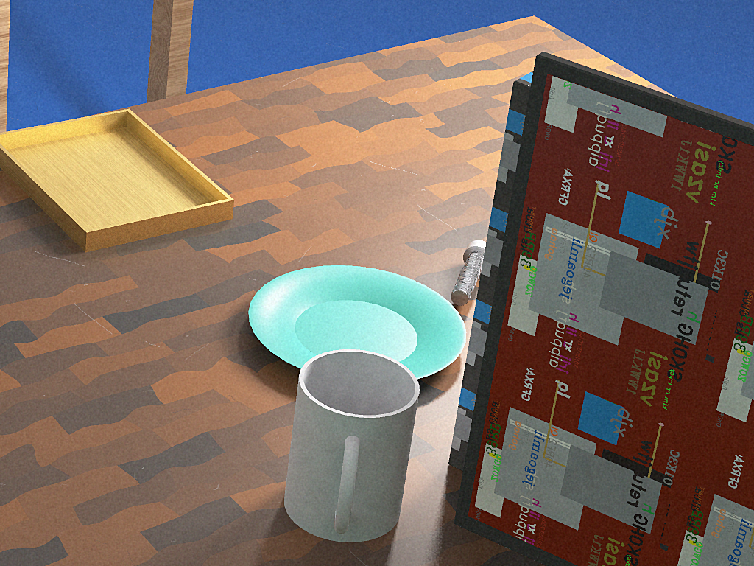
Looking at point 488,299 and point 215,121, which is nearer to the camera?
point 488,299

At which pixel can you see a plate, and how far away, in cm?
(357, 317), 167.6 cm

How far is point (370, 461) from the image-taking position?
1.393 metres

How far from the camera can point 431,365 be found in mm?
1610

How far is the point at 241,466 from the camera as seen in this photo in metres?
1.487

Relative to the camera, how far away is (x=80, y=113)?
3.812m

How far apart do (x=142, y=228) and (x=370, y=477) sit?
1.425 ft

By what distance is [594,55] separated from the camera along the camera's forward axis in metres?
2.199

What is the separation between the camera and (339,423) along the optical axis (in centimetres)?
137.7

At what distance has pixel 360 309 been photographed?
1686mm

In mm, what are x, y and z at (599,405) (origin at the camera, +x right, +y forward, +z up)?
(134, 1228, -74)

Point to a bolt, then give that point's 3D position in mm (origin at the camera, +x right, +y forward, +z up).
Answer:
(469,273), at (78, 1728, 8)

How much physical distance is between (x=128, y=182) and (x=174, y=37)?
1620 mm

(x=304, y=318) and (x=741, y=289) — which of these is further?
(x=304, y=318)

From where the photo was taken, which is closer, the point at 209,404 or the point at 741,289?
the point at 741,289

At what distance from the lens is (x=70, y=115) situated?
3799 millimetres

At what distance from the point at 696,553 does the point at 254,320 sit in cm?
51.2

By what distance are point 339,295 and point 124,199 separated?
0.233 meters

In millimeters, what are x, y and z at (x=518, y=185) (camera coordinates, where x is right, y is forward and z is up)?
(83, 1196, 57)
